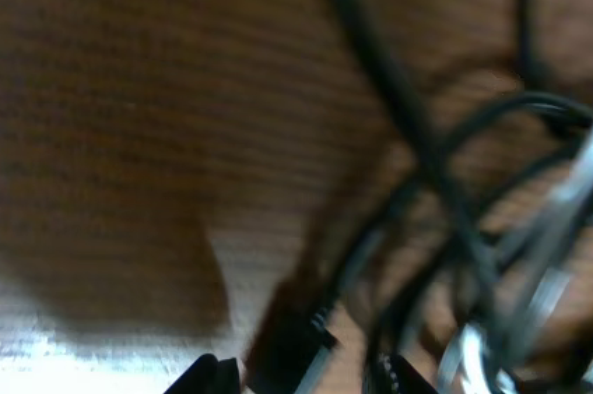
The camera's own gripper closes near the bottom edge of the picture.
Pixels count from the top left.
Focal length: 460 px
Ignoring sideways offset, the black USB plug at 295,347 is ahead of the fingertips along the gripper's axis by 0.5 in.
